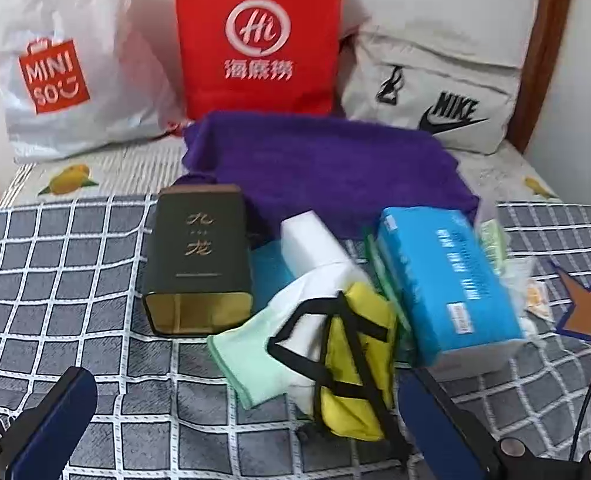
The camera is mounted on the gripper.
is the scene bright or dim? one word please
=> bright
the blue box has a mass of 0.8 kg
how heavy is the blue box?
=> 0.8 kg
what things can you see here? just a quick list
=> bags, a dark box, a blue box, purple fabric, crumpled cloths, black straps
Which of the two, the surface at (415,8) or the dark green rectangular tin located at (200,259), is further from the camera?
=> The surface at (415,8) is more distant.
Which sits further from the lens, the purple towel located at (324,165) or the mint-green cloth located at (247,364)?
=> The purple towel lies farther out.
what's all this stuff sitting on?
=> a dark checked cloth
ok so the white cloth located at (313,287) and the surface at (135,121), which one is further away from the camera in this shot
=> Probably the surface at (135,121).
